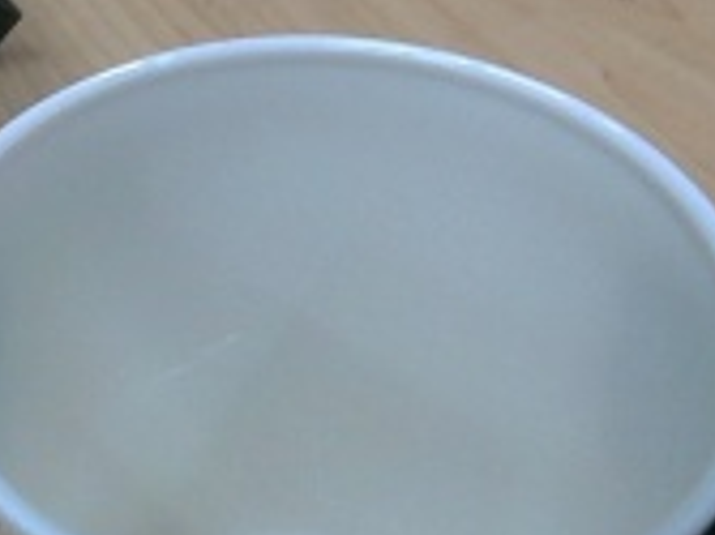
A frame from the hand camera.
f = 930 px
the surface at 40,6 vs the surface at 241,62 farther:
the surface at 40,6
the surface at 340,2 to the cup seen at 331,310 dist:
9 inches
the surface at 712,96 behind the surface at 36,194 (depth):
9 inches
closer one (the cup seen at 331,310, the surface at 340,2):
the cup seen at 331,310
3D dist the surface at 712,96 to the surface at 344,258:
9 inches
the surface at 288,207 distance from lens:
4 inches
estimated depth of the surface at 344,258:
5 inches
